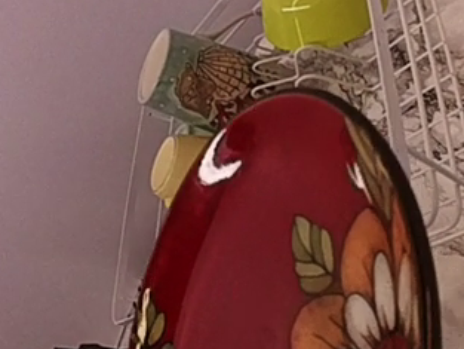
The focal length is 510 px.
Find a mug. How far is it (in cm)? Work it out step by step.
Pixel: (196, 80)
Edges: (185, 123), (216, 43)
Size in pixels = √((216 - 185)² + (123 - 43)²) = 86 px
Actual size ≈ 7.8 cm
Distance = focal length × actual size / size in pixels = 510 × 7.8 / 86 = 46.3 cm
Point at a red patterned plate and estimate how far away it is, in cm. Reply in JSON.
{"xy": [288, 345], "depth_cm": 11.1}
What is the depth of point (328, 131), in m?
0.11
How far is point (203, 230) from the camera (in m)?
0.16
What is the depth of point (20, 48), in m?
0.61
